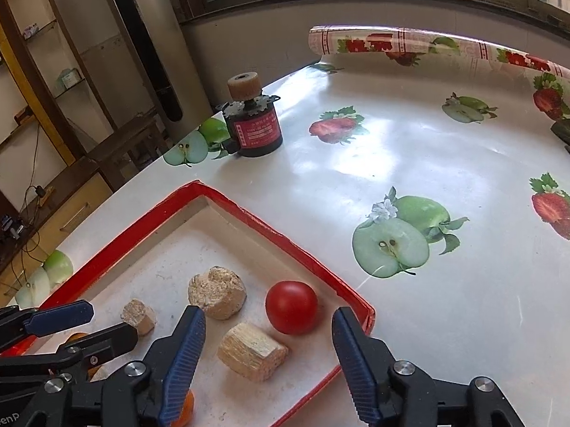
Question: Relative to the red tomato located at <291, 307>, is the tall air conditioner on the left or the right in the image?
(A) right (B) left
Answer: B

Question: When the red tomato located at <291, 307> is moved over to the tall air conditioner, does it end up farther from the camera or closer to it?
(A) closer (B) farther
Answer: B

Question: To get to the red tomato located at <291, 307>, what vertical direction in the photo does the cork wheel need to move in?
(A) down (B) up
Answer: A

Question: Does the red tomato located at <291, 307> have a width larger than 5cm?
(A) No (B) Yes
Answer: A

Question: Which direction, right or left, would a robot push the cork wheel to get it to the tall air conditioner?
(A) left (B) right
Answer: A

